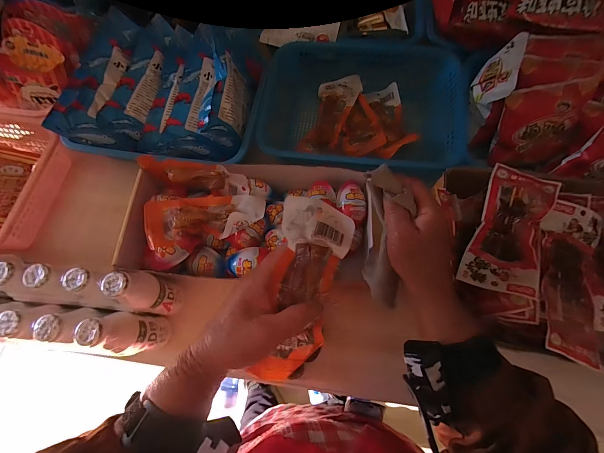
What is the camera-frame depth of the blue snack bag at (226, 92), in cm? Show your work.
Edge pixels: (230, 42), (213, 160)
Physical size parallel to the image plane ≈ 20.4 cm
Apparent size = √((230 - 213)² + (160 - 42)²) = 119 px
Focal length ≈ 310 px
Depth = focal length · physical size / apparent size = 310 · 20.4 / 119 = 53.1 cm
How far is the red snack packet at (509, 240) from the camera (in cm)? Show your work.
Edge pixels: (530, 176), (496, 291)
Physical size parallel to the image plane ≈ 15.4 cm
Apparent size = √((530 - 496)² + (291 - 176)²) = 120 px
Depth = focal length · physical size / apparent size = 310 · 15.4 / 120 = 39.8 cm
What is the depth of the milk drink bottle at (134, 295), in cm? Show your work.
Edge pixels: (99, 284), (179, 295)
Physical size parallel to the image plane ≈ 11.4 cm
Apparent size = √((179 - 99)² + (295 - 284)²) = 81 px
Depth = focal length · physical size / apparent size = 310 · 11.4 / 81 = 43.6 cm
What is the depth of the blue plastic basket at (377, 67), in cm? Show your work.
Edge pixels: (259, 103), (468, 112)
Physical size parallel to the image plane ≈ 38.1 cm
Apparent size = √((468 - 259)² + (112 - 103)²) = 209 px
Depth = focal length · physical size / apparent size = 310 · 38.1 / 209 = 56.5 cm
